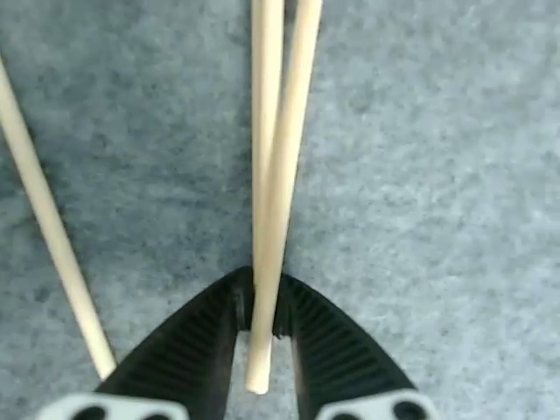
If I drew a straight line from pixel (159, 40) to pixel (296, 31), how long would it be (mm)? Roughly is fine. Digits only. 37
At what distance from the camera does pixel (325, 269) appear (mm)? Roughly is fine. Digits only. 120
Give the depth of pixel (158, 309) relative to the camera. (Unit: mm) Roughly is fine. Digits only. 122
